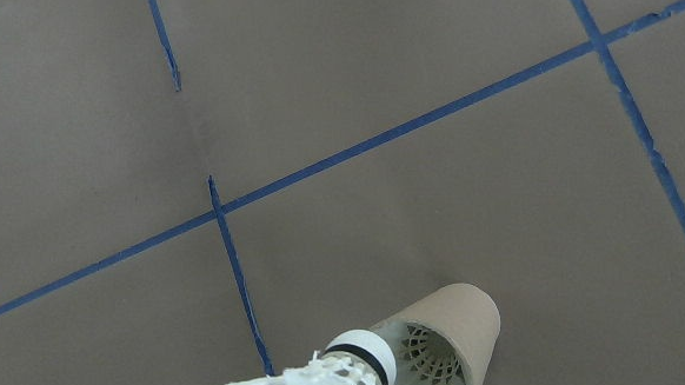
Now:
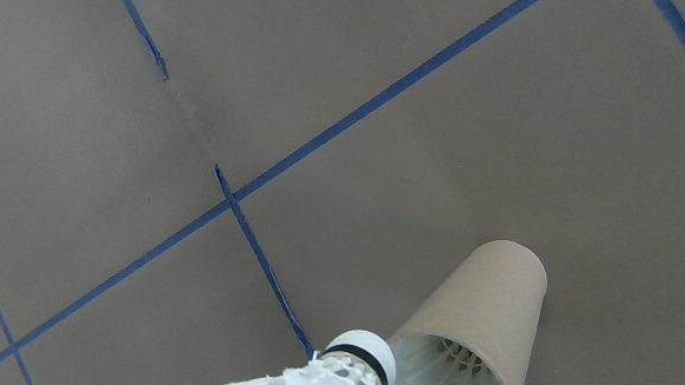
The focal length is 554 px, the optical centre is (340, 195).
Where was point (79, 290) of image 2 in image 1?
[44, 277]
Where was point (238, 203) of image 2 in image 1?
[224, 215]
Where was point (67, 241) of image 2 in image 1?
[43, 228]
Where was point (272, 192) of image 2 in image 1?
[259, 210]
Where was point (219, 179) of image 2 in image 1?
[211, 190]
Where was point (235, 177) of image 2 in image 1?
[227, 191]
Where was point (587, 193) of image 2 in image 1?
[545, 252]
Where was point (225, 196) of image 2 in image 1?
[213, 206]
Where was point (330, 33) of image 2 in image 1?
[339, 76]
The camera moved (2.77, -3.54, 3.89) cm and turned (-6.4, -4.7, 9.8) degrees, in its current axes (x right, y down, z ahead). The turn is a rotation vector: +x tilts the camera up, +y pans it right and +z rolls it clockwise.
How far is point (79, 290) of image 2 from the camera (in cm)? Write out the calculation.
In image 1: (44, 277)
Lens distortion: small
Corrected for the turn = (44, 277) rotated by (6.4, 4.7, -9.8) degrees = (116, 256)
Shift in x = 116 - 79 = 37 px
Pixels from centre = 116 - 340 = -224 px
Depth = (focal length · move right - pixels from centre · move ahead) / shift = (554 · 2.77 - (-224) · 3.89) / 37 = (1534.58 - (-871.36)) / 37 = 2405.94 / 37 = 65.0 cm
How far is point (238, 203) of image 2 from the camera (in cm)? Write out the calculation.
In image 1: (224, 215)
Lens distortion: small
Corrected for the turn = (224, 215) rotated by (6.4, 4.7, -9.8) degrees = (270, 169)
Shift in y = 169 - 203 = -34 px
Pixels from centre = 169 - 195 = -26 px
Depth = (focal length · move down - pixels from centre · move ahead) / shift = (554 · (-3.54) - (-26) · 3.89) / (-34) = (-1961.16 - (-101.14)) / (-34) = -1860.02 / (-34) = 54.7 cm
